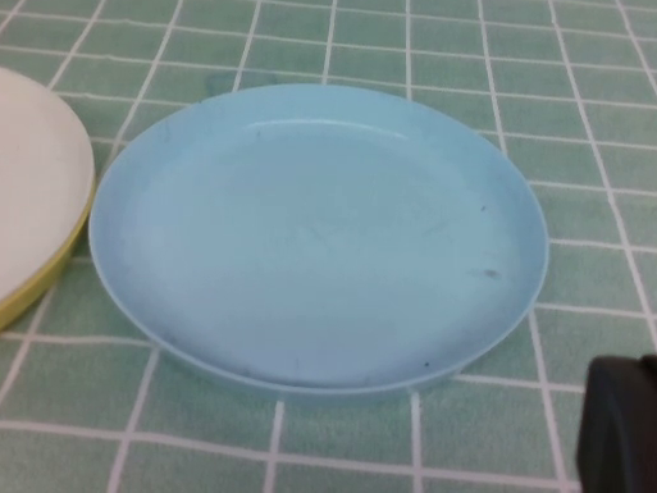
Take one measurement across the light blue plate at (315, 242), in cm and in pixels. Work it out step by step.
Physical size: about 18.8 cm
Edges: (91, 242), (547, 242)
Apparent size = 547 - 91 = 456 px
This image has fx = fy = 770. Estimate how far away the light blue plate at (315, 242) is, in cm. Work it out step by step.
Distance from the camera = focal length * physical size / apparent size = 770 * 18.8 / 456 = 31.7 cm
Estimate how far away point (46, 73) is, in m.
0.43
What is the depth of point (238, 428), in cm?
26.8
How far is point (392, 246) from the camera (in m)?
0.34
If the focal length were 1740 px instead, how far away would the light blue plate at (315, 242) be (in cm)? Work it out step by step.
Distance from the camera = focal length * physical size / apparent size = 1740 * 18.8 / 456 = 71.7 cm
